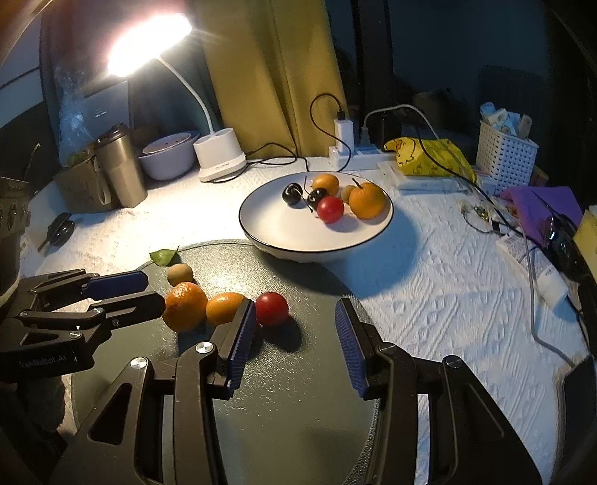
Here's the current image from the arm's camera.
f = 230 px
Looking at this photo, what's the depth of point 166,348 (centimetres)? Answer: 16.5 centimetres
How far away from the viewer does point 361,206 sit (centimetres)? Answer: 24.5 centimetres
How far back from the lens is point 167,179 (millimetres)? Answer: 443 millimetres
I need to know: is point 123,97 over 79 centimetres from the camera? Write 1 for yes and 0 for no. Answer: 0
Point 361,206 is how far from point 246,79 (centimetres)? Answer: 32.6 centimetres
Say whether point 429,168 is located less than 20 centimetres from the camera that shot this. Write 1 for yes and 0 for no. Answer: 0
